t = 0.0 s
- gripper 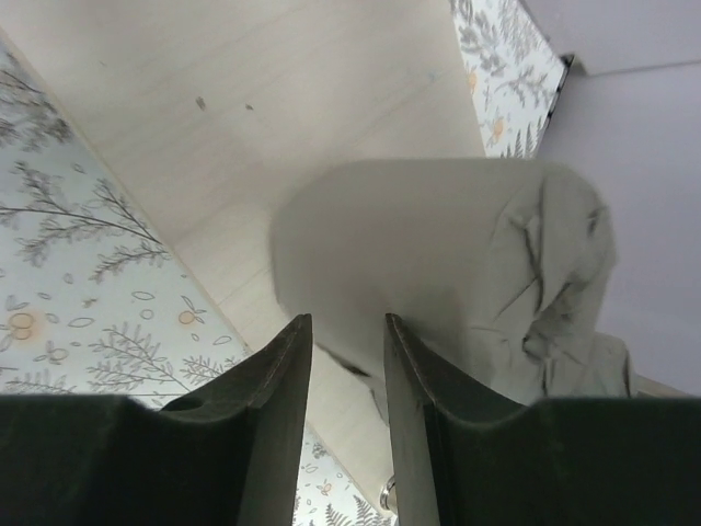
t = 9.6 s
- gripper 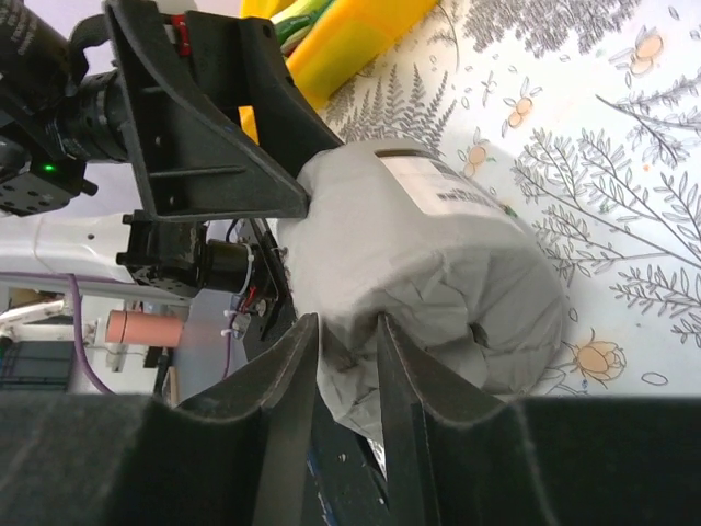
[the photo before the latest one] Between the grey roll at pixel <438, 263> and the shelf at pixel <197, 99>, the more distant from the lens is the shelf.
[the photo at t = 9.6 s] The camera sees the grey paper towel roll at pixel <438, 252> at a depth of 13.9 cm.
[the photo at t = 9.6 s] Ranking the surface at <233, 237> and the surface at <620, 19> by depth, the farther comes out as the surface at <233, 237>.
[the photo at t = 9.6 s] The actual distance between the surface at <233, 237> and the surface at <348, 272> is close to 54.1 cm.
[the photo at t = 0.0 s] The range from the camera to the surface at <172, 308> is 24.8 cm.
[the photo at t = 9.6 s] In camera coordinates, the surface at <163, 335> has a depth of 86.2 cm.
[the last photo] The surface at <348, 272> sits 15.2 cm from the camera.
